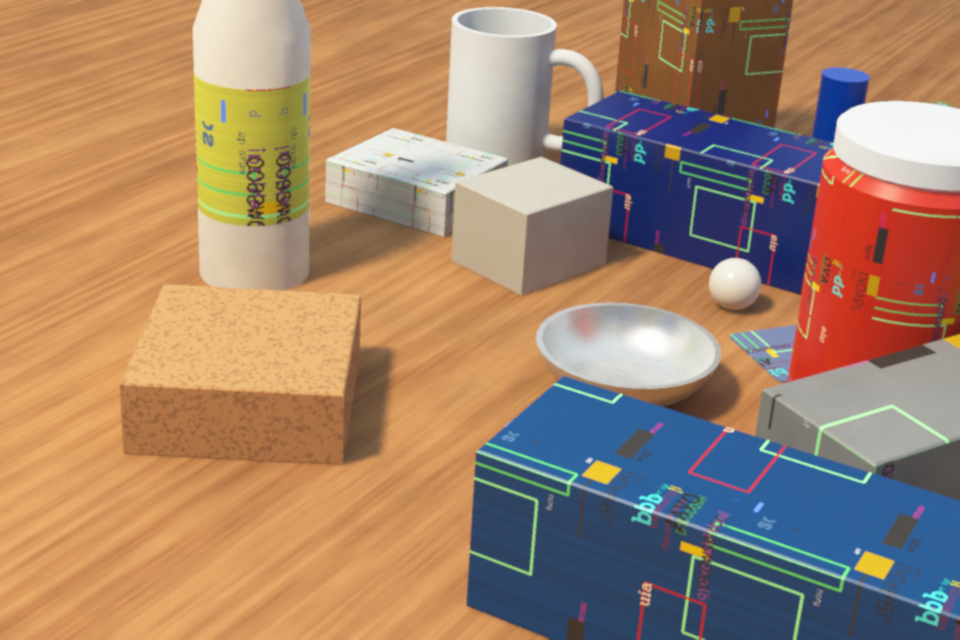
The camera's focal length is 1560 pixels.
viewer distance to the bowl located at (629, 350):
31 inches
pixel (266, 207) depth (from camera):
32 inches
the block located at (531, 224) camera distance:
33 inches
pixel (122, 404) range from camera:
27 inches
